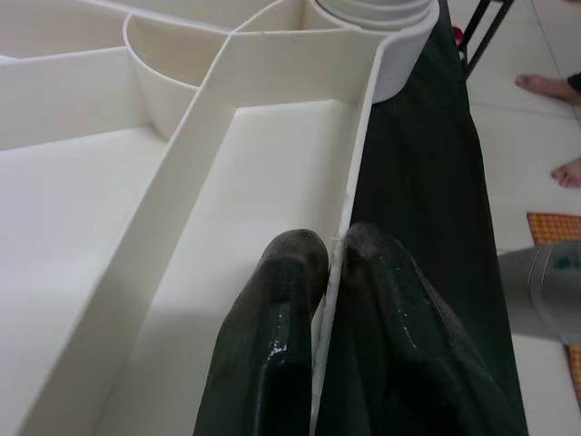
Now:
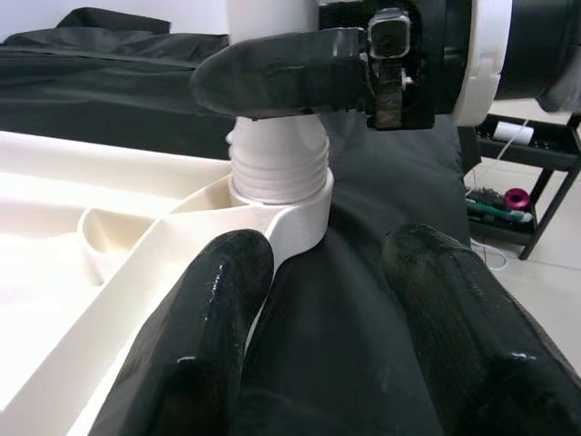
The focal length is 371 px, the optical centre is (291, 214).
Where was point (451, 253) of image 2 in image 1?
on the gripper
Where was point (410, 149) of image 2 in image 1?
out of view
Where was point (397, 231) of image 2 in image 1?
on the gripper
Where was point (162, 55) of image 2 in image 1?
out of view
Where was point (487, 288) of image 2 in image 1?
on the gripper
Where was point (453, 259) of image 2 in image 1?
on the gripper
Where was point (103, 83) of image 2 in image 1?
out of view
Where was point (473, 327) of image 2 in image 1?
on the gripper
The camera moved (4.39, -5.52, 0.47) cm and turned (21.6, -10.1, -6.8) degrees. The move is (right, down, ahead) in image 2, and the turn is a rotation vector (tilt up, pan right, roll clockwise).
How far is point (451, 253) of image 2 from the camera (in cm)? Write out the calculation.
Same point in image 1: it moves with the camera, so can't triangulate
Depth by eye ≈ 7.3 cm
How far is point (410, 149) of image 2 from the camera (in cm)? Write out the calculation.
Same point in image 1: out of view, so can't triangulate
Depth by eye ≈ 29.6 cm
